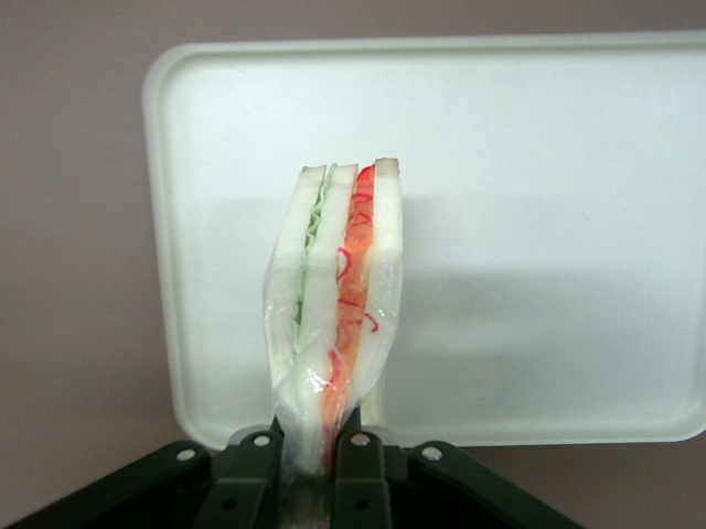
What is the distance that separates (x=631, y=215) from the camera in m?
0.284

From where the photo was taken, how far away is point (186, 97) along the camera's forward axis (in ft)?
0.893

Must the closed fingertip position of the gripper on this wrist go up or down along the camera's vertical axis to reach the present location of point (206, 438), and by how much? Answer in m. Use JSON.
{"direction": "down", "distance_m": 0.070}

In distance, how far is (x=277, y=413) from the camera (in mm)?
140

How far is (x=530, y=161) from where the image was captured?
27.8 centimetres

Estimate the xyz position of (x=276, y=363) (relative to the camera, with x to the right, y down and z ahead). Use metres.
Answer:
(-0.028, 0.033, 0.151)

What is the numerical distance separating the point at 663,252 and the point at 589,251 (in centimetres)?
5.1

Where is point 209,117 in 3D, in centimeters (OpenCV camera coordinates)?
(-9.5, -9.9, 27.5)

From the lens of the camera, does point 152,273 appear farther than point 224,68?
Yes

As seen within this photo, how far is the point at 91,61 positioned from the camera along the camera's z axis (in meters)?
0.271

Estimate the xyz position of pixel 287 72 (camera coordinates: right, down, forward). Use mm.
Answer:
(-43, -126, 270)

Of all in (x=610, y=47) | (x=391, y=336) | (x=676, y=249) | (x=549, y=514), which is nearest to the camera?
(x=549, y=514)

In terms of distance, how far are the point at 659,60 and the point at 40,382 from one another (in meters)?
0.472

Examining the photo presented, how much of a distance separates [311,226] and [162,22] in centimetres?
19.5

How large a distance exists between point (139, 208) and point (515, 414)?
29.9cm

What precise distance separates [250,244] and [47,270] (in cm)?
14.4

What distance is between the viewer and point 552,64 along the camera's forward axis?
26.9cm

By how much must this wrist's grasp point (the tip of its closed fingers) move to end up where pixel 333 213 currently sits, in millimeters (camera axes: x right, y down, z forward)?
(3, -76, 17)

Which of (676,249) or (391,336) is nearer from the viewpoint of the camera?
(391,336)

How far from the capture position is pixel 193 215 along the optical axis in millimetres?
285

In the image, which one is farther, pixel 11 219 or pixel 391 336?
pixel 11 219

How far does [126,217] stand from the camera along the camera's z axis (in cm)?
28.8

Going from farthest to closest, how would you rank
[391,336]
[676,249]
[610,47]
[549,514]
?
[676,249] → [610,47] → [391,336] → [549,514]

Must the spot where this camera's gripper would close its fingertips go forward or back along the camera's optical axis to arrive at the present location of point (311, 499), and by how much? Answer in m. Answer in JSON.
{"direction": "back", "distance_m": 0.039}

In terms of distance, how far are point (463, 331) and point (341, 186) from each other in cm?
15.3

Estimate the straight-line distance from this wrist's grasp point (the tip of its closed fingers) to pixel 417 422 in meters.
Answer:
0.164

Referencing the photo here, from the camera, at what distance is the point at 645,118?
0.898 feet
